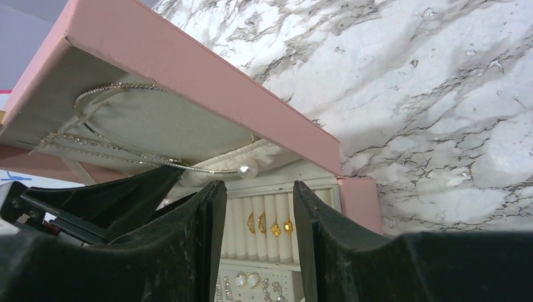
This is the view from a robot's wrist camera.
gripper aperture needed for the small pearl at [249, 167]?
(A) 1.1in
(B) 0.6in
B
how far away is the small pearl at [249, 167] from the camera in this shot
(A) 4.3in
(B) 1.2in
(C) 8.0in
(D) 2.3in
C
